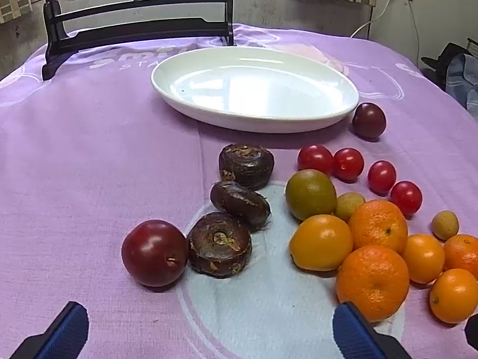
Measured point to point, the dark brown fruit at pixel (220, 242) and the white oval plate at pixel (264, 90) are 25.8 centimeters apart.
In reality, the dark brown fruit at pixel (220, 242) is 3.8 centimeters wide.
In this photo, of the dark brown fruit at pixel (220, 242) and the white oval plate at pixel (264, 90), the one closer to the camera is the dark brown fruit.
